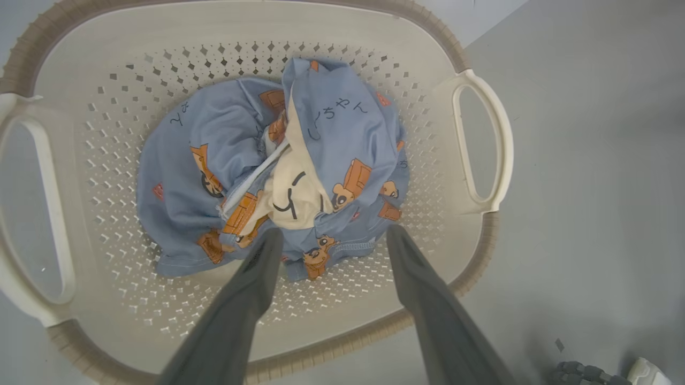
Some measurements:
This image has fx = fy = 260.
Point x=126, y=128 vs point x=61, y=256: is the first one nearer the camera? Nope
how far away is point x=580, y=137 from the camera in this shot 0.471 m
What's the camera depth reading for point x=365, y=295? 0.204 m
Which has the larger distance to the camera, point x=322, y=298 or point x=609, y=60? Point x=609, y=60
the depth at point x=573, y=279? 0.437 m
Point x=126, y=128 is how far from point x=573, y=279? 0.648 m
